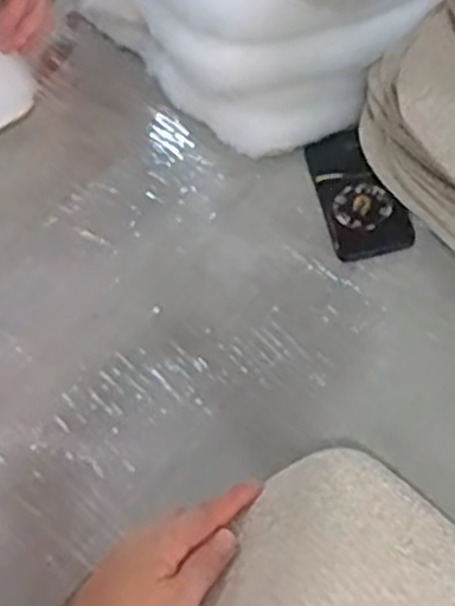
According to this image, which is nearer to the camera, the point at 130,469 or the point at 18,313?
the point at 130,469

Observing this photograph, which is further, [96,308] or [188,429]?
[96,308]

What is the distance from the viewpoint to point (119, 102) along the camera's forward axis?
3.271 feet

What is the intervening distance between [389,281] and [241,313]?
0.468 ft

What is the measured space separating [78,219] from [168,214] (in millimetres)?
98

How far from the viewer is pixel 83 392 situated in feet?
2.53

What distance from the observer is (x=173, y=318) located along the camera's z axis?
2.606ft

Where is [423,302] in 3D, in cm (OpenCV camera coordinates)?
(18.2, 0.0, 76.2)

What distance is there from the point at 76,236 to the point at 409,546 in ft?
1.54

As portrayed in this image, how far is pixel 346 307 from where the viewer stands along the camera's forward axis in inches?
30.53

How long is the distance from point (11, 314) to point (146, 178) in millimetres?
197

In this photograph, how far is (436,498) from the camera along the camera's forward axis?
667mm

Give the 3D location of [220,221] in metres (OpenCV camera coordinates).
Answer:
(-0.006, -0.083, 0.839)

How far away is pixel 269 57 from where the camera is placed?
2.505 ft

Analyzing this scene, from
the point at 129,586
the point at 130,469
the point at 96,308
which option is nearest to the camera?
the point at 129,586

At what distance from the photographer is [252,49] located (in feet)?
2.46

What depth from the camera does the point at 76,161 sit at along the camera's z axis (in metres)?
0.97

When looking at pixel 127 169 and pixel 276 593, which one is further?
pixel 127 169

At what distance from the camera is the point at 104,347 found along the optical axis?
79.5cm

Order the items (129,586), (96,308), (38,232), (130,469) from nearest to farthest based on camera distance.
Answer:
(129,586)
(130,469)
(96,308)
(38,232)

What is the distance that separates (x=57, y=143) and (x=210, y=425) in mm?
423

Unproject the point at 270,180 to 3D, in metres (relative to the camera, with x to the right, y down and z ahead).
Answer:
(0.045, -0.128, 0.855)

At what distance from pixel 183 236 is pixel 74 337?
0.468 ft
